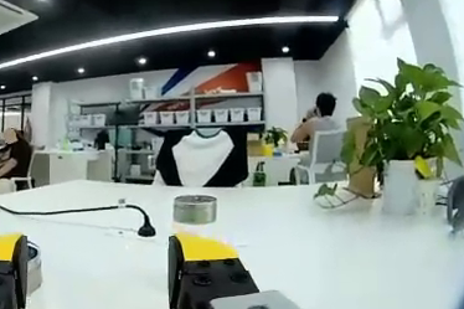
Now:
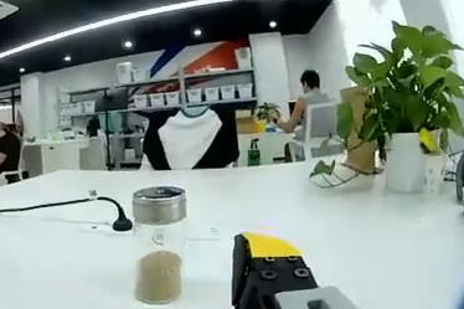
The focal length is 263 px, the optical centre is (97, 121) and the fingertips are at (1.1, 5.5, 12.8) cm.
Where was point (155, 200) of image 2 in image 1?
[193, 204]
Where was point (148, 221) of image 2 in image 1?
[186, 221]
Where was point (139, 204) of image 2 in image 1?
[180, 207]
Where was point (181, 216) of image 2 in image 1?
[212, 219]
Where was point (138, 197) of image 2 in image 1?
[179, 202]
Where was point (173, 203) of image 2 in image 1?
[207, 207]
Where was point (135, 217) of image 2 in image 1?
[174, 220]
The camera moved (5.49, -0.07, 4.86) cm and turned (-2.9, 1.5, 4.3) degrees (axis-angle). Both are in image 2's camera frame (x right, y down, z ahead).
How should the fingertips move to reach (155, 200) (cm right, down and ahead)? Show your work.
Same point in image 1: (193, 204)
Lens distortion: too large to triangulate
Depth by eye: about 22.9 cm
Right of the camera: about 5.3 cm
Down from the camera: about 7.3 cm
Offset = (right, down, depth) - fingertips = (5.3, 7.3, 22.9) - (1.1, 5.5, 12.8) = (4.2, 1.8, 10.1) cm
Between the fingers? no
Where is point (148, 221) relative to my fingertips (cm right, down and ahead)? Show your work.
Same point in image 1: (186, 221)
Lens distortion: too large to triangulate
Depth by eye: about 22.9 cm
Right of the camera: about 4.7 cm
Down from the camera: about 9.3 cm
Offset = (right, down, depth) - fingertips = (4.7, 9.3, 22.9) - (1.1, 5.5, 12.8) = (3.6, 3.8, 10.1) cm
Between the fingers? no
